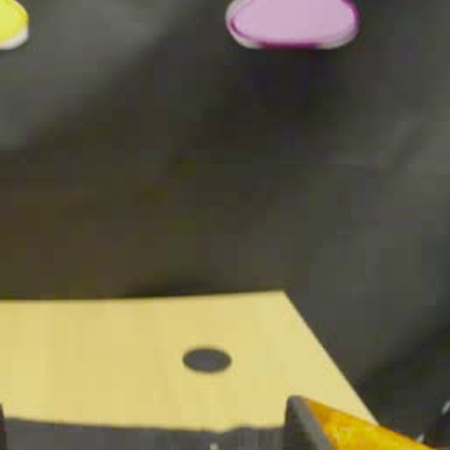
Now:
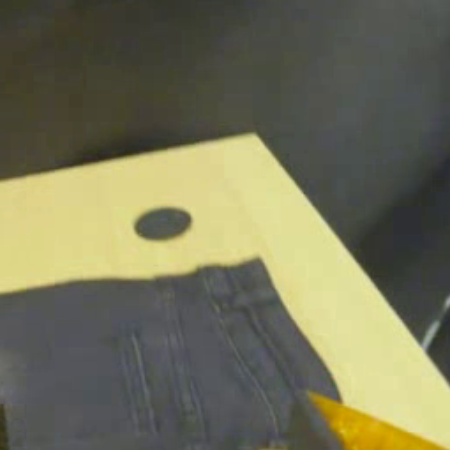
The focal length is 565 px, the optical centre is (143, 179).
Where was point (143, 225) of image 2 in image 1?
[190, 359]
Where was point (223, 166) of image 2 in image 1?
[258, 318]
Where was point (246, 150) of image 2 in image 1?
[276, 306]
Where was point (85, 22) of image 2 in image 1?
[170, 182]
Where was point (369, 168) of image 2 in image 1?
[375, 328]
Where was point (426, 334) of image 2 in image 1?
out of view
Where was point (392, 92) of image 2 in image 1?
[402, 267]
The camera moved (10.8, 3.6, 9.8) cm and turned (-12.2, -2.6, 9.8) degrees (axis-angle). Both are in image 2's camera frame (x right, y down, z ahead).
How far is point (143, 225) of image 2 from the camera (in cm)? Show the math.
Match in image 1: (190, 359)
Lens distortion: too large to triangulate
Depth by eye ≈ 50.7 cm
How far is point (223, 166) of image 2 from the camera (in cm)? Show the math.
Match in image 1: (258, 318)
Lens distortion: too large to triangulate
Depth by eye ≈ 59.0 cm
